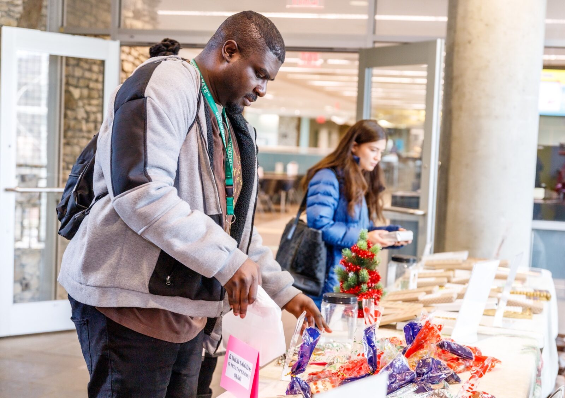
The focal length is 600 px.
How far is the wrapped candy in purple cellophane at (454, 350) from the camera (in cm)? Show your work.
Edges: (438, 342), (474, 358)
Actual span ≈ 9.6 cm
Span in the image = √((474 - 438)² + (358 - 342)²) = 39 px
Depth = focal length · actual span / span in the image = 600 · 9.6 / 39 = 147.7 cm
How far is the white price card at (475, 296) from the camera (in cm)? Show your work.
Edges: (486, 261), (462, 343)
Actual span ≈ 25.6 cm
Span in the image = √((486 - 462)² + (343 - 261)²) = 85 px
Depth = focal length · actual span / span in the image = 600 · 25.6 / 85 = 180.7 cm
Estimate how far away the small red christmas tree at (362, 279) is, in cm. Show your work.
Edges: (356, 242), (362, 317)
Actual span ≈ 22.5 cm
Span in the image = √((362 - 356)² + (317 - 242)²) = 75 px
Depth = focal length · actual span / span in the image = 600 · 22.5 / 75 = 180.0 cm
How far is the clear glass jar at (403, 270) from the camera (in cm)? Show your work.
Edges: (401, 254), (401, 289)
Actual span ≈ 17.1 cm
Span in the image = 289 - 254 = 35 px
Depth = focal length · actual span / span in the image = 600 · 17.1 / 35 = 293.1 cm
